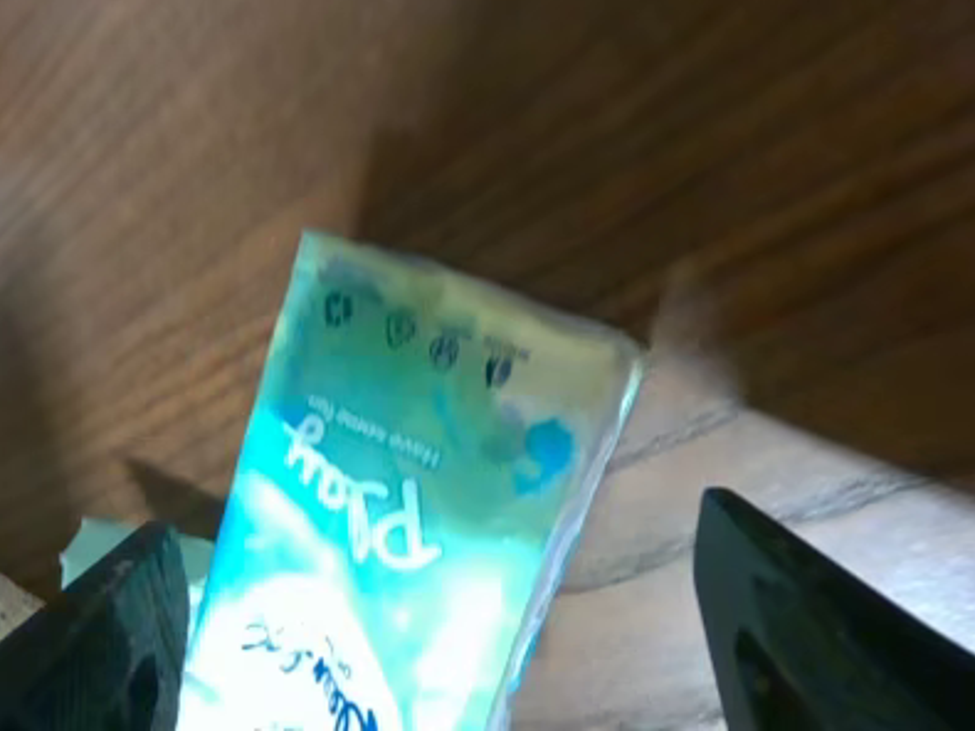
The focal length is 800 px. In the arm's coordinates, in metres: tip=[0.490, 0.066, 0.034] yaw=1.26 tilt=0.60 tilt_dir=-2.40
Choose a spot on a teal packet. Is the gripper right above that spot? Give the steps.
Teal packet: at (401, 509)
Spot straight below the gripper: (451, 545)
Offset right in the picture ≈ -0.006 m
Offset up in the picture ≈ 0.003 m
Picture right, in the arm's axes = (cos(yaw), sin(yaw)) = (cos(1.26), sin(1.26)) = (0.306, 0.952)
Picture up, in the arm's axes = (-sin(yaw), cos(yaw)) = (-0.952, 0.306)
Move = offset right × picture right + offset up × picture up = -0.006 × (0.306, 0.952) + 0.003 × (-0.952, 0.306) = (-0.005, -0.005) m
Goal = tip + move = (0.490, 0.066) + (-0.005, -0.005) = (0.485, 0.061) m
Distance to move = √((-0.005)² + (-0.005)²) = 0.007 m
Lined up (within 0.02 m)? 0.007 < 0.02, so yes
